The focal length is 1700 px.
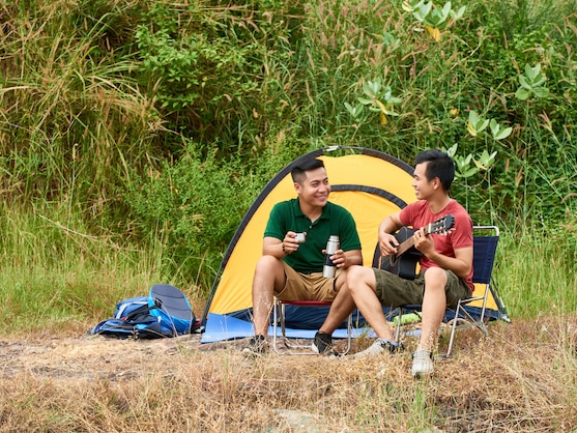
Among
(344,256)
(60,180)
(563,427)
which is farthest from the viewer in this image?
(60,180)

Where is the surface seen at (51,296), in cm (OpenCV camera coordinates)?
(-173, 58, 1240)

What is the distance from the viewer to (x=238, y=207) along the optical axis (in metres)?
13.4

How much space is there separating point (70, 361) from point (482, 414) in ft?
10.0

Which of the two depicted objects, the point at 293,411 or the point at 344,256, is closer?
the point at 293,411

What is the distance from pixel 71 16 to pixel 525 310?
5.53 meters

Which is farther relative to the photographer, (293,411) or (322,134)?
(322,134)

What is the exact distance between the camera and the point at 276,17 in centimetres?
1603

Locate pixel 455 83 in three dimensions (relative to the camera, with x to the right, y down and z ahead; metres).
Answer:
(1.41, -1.13, 14.41)

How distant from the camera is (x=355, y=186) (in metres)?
12.0

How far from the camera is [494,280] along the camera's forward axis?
12.5 meters

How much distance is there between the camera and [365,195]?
12045 millimetres

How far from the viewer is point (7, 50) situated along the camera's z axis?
14865 mm

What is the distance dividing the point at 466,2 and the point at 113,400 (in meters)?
8.32

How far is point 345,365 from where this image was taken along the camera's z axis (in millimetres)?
8365

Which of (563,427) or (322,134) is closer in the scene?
(563,427)

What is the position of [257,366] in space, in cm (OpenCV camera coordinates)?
(-15, 74, 839)

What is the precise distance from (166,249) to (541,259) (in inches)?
119

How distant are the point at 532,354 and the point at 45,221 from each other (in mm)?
5931

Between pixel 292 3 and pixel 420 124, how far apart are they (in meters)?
2.90

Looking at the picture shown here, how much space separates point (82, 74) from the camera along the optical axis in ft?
48.3

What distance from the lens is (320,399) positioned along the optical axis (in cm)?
788

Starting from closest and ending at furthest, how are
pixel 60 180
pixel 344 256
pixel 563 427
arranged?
1. pixel 563 427
2. pixel 344 256
3. pixel 60 180
